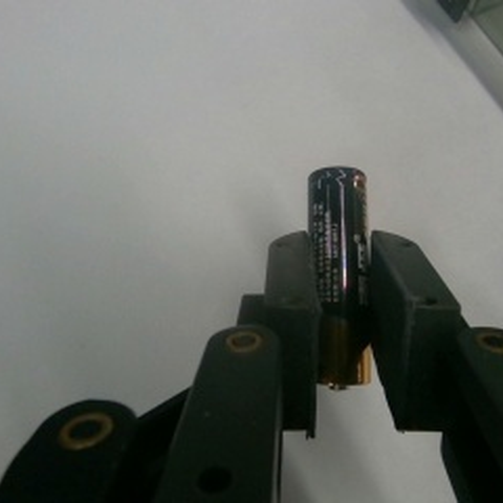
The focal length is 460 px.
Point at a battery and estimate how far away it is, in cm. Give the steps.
Pixel: (336, 183)
Edges: (337, 166), (341, 388)
Apparent size = sqrt((341 - 337)**2 + (388 - 166)**2) = 222 px
Real size ~ 4.7 cm
Depth = focal length * real size / apparent size = 460 * 4.7 / 222 = 9.7 cm
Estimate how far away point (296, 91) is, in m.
0.169
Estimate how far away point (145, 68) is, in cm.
17.2
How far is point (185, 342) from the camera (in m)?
0.142
